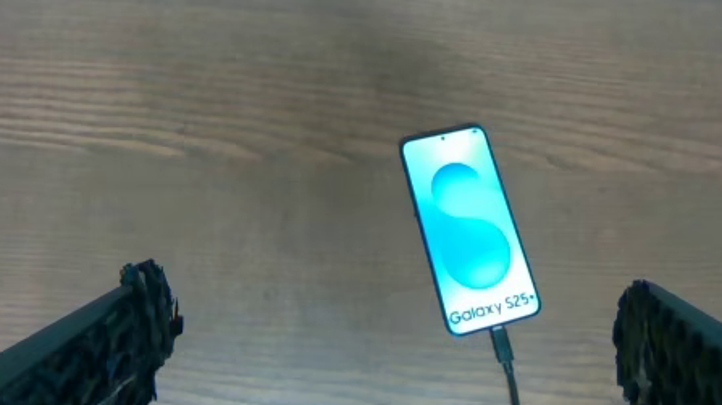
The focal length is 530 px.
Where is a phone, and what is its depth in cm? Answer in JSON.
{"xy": [490, 297], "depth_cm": 40.0}
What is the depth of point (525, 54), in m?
0.50
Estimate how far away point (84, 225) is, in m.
0.40
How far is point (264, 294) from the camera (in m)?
0.39
